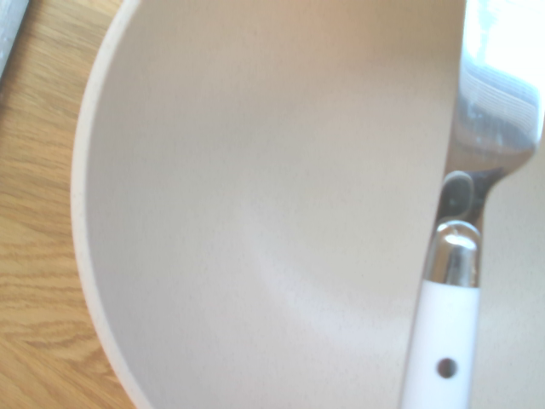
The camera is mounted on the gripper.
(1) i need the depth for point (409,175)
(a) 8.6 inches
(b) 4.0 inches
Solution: a
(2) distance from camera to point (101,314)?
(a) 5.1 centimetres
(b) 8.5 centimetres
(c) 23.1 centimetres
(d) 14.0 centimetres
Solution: d
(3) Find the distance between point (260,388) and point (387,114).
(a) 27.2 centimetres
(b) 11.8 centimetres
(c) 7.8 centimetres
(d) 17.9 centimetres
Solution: b
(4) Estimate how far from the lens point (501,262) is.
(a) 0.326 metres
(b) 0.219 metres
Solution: b
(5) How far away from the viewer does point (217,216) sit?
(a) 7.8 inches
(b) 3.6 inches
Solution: a
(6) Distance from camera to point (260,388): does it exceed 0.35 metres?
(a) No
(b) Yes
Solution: a
